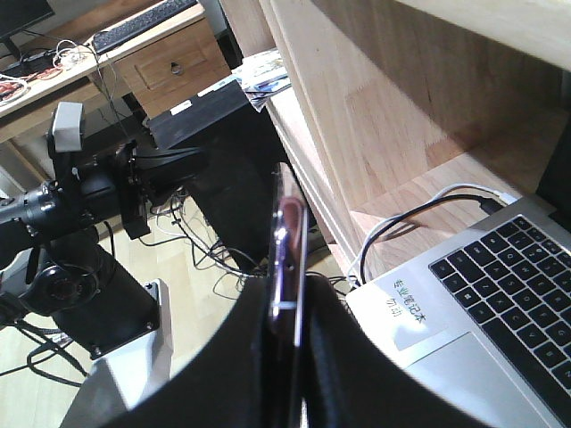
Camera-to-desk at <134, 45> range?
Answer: 1.691m
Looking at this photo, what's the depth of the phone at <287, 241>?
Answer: 0.106m
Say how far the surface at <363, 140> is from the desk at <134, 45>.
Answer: 1.458m
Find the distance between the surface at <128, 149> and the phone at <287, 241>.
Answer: 0.434m
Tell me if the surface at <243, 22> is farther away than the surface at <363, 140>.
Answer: yes
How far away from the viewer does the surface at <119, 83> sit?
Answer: 1.746m
